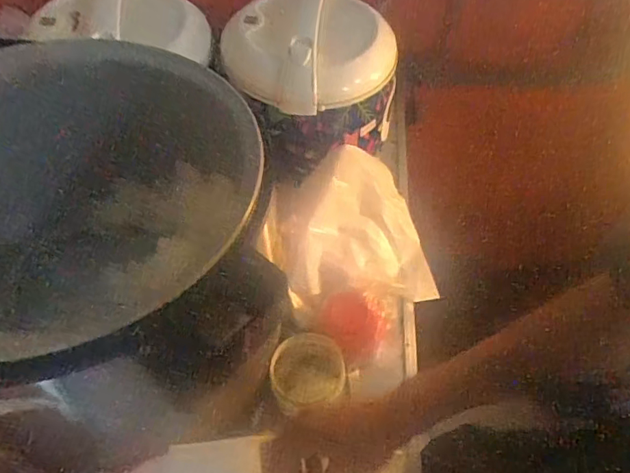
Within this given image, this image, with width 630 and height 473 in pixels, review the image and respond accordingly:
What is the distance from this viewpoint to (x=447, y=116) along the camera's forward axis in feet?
3.592

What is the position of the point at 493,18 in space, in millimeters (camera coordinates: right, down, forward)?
(346, -423, 999)

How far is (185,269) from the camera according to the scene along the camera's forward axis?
2.015 feet

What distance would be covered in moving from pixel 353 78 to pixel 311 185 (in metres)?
0.167

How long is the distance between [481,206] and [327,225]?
41.76 inches

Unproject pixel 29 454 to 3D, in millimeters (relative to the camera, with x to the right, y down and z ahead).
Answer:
(-298, 228, 572)

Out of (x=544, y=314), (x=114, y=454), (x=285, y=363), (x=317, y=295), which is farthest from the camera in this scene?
(x=544, y=314)

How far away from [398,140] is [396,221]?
239 mm

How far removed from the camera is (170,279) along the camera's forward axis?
0.614 m

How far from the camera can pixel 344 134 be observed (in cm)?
77.5

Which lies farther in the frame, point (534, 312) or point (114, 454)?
point (534, 312)

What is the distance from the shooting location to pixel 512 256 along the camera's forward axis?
6.008ft

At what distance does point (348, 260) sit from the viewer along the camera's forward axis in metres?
0.761

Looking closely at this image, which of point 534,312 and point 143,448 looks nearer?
point 143,448

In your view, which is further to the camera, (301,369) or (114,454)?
(301,369)

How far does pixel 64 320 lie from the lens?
0.592m

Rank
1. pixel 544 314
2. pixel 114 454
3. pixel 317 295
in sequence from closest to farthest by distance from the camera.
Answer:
pixel 114 454 → pixel 317 295 → pixel 544 314

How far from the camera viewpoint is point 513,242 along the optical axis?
1.893 m

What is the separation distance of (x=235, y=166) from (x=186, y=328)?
193 millimetres

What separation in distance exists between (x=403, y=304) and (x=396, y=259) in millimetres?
76

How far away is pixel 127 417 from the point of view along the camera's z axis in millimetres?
572

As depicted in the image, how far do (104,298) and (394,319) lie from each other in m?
0.361

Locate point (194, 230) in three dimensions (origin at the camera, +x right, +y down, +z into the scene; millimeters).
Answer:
(-136, -7, 609)
